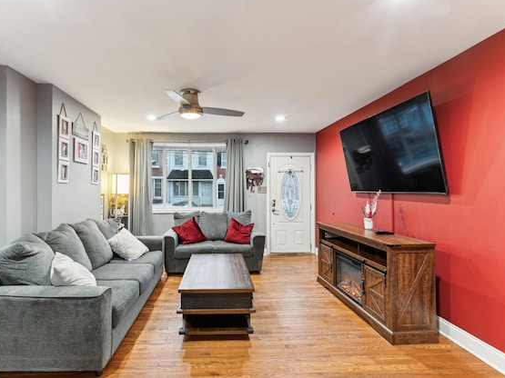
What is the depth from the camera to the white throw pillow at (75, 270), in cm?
231.8
